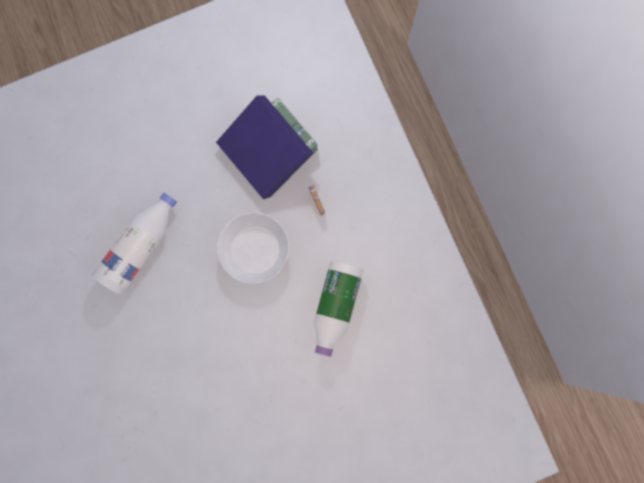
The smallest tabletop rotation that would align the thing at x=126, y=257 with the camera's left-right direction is 55°.
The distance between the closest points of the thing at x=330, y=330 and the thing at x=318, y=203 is 8.8 cm.
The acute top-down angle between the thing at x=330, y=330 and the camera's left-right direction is 75°.
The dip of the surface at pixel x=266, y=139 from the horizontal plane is 30°.
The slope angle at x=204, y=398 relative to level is 0°.
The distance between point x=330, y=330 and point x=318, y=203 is 22.5 cm.
